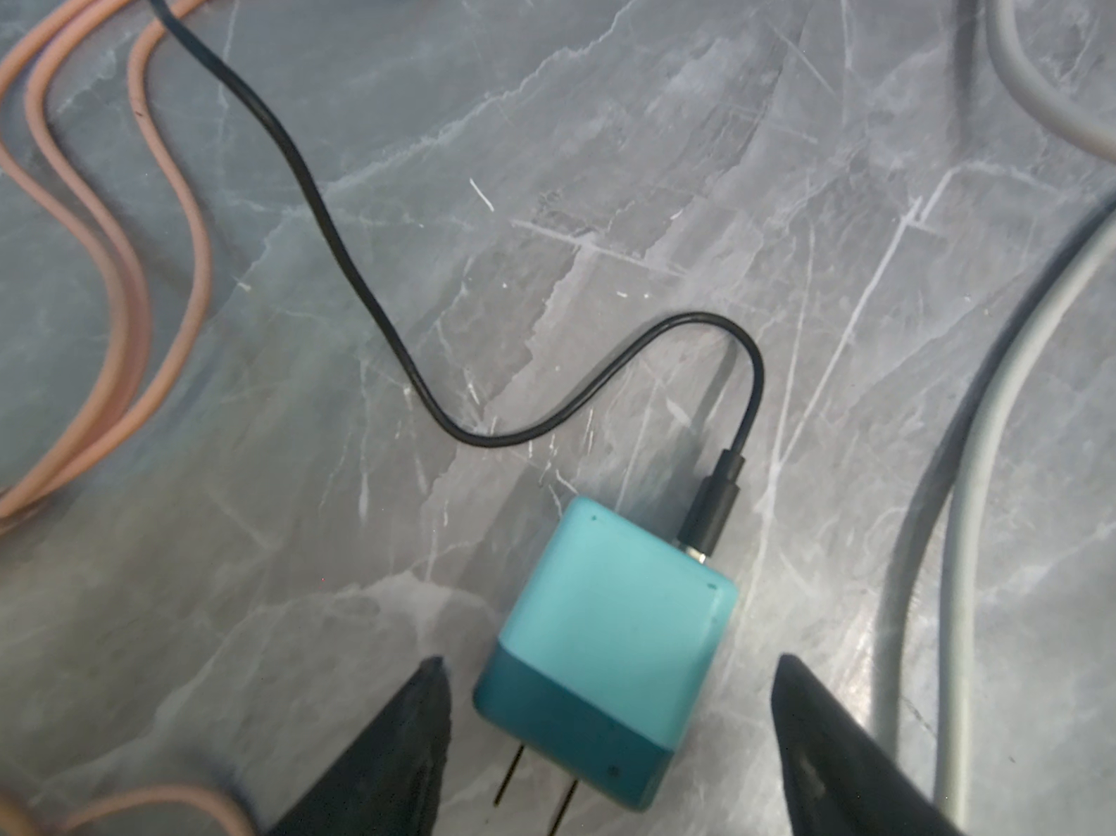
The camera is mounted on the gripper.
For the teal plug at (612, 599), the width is 0.040m.
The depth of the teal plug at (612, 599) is 0.095m.
